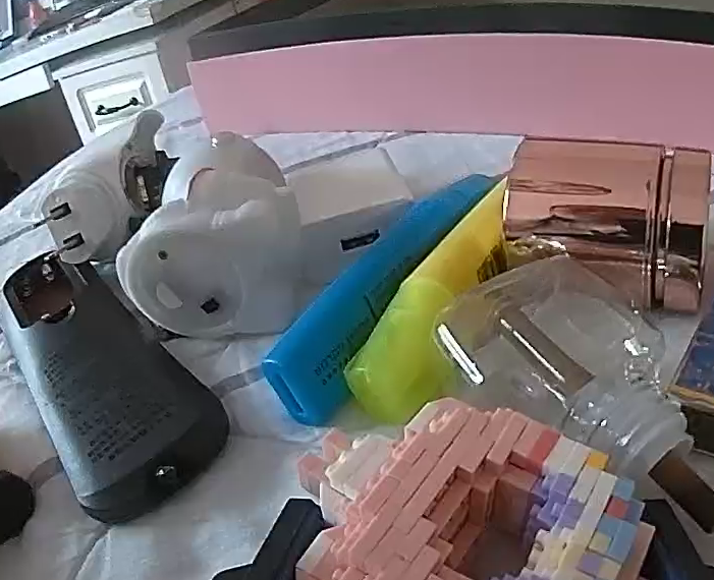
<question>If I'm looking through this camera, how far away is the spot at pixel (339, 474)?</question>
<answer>About 4.2 inches</answer>
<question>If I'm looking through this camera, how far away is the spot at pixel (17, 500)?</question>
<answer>About 5.6 inches</answer>
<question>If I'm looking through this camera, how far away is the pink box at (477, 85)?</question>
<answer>About 10.1 inches</answer>
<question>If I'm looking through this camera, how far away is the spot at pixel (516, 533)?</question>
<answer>About 4.2 inches</answer>
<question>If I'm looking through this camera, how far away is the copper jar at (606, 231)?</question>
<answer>About 5.6 inches</answer>
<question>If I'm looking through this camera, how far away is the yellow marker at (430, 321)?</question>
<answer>About 5.7 inches</answer>
